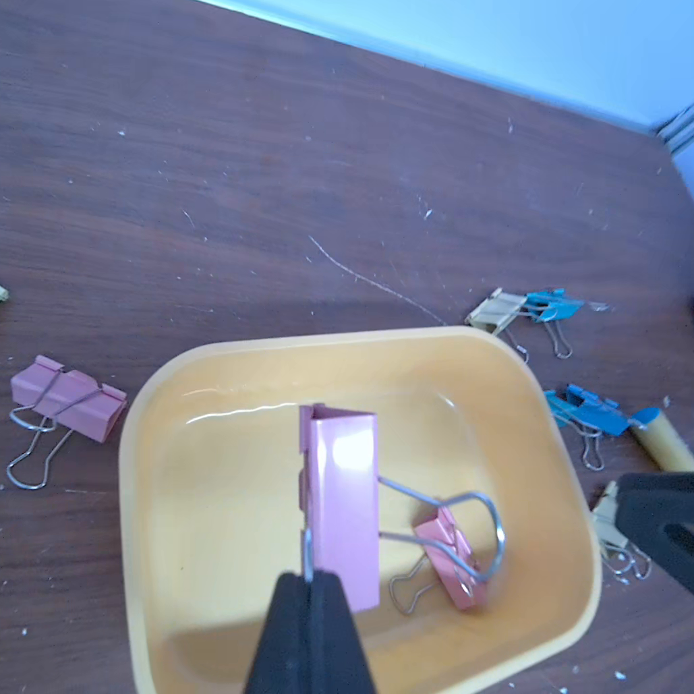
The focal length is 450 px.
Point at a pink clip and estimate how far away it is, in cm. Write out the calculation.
Location: (336, 434)
Edge pixels: (301, 508), (377, 507)
Apparent span = √((377 - 301)² + (508 - 507)²) = 76 px
Actual span ≈ 1.9 cm
Depth = focal length × actual span / apparent span = 450 × 1.9 / 76 = 11.2 cm
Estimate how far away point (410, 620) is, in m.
0.264
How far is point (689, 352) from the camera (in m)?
0.476
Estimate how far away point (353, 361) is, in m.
0.276
